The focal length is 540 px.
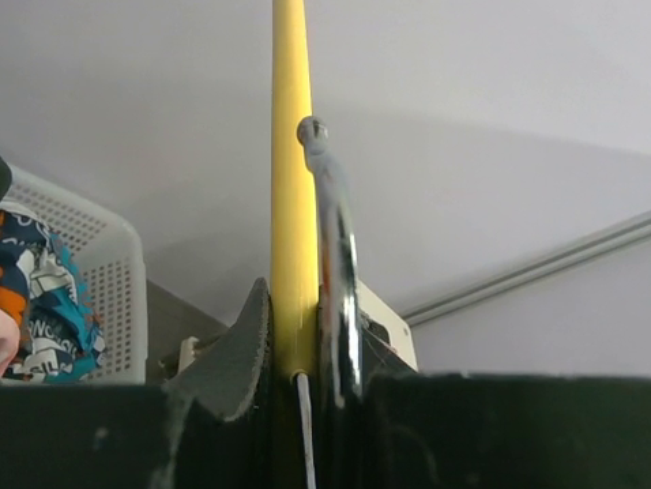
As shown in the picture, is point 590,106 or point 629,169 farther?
point 629,169

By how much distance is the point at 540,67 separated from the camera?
645 mm

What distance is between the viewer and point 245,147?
0.707m

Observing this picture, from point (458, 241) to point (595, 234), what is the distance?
0.762 feet

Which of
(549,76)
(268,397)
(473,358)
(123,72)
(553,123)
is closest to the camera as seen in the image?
(268,397)

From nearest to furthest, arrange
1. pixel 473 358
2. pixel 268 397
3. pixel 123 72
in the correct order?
1. pixel 268 397
2. pixel 123 72
3. pixel 473 358

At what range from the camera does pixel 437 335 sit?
1.013 m

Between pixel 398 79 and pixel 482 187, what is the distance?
0.243 m

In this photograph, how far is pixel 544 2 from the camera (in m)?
0.580

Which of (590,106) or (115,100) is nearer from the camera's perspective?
(115,100)

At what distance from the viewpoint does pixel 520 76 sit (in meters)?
0.654

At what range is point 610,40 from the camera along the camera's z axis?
0.621 m

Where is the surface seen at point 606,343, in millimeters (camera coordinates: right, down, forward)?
(435, 154, 833)

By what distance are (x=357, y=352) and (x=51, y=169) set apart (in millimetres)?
726

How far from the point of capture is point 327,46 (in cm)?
60.3

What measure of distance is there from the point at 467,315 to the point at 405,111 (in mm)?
465

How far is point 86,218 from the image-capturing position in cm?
72.5

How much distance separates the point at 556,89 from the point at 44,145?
656 millimetres

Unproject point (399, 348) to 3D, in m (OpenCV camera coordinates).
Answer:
(0.104, 0.145, 0.757)

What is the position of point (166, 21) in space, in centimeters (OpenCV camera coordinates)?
(-17.1, -24.0, 56.3)

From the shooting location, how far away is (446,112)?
2.257ft

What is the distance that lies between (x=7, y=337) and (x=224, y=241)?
0.645m
